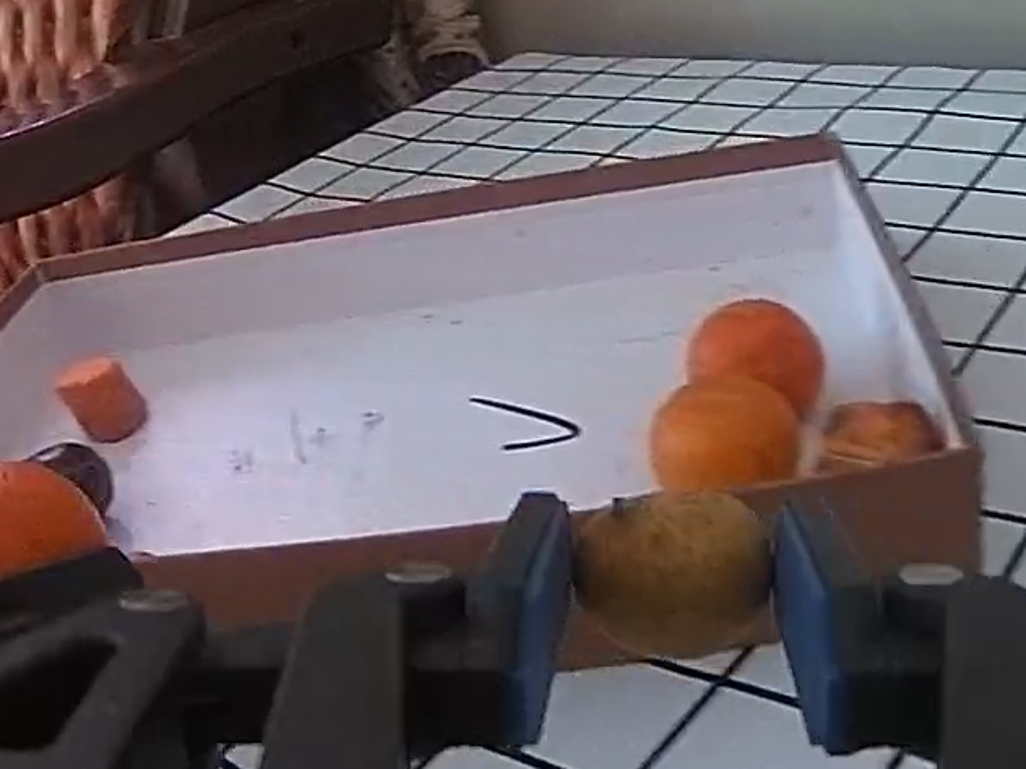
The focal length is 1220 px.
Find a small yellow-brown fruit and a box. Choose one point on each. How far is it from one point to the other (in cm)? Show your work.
Small yellow-brown fruit: pixel (676, 560), depth: about 13.0 cm
Box: pixel (892, 492), depth: about 25.7 cm
Gap across the image: about 5.1 cm
Depth gap = 25.7 - 13.0 = 12.7 cm
Total distance = sqrt(gap across the image^2 + depth gap^2) = sqrt(5.1^2 + 12.7^2) = 13.7 cm
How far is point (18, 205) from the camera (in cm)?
58.4
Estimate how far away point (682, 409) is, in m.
0.31
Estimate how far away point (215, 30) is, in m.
0.72
